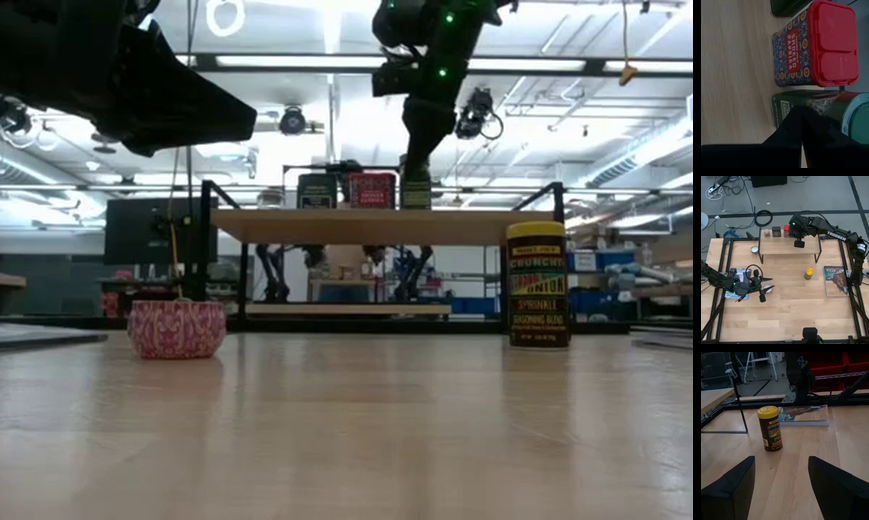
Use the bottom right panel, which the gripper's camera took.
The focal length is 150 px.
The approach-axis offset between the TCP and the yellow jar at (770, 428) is 24.4cm.
